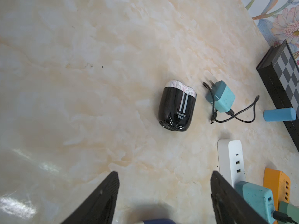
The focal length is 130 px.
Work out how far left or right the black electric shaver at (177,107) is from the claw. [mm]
17 mm right
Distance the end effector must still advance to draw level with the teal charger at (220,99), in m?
about 0.155 m
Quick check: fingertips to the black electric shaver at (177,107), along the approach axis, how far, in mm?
about 102 mm
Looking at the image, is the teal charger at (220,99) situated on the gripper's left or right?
right
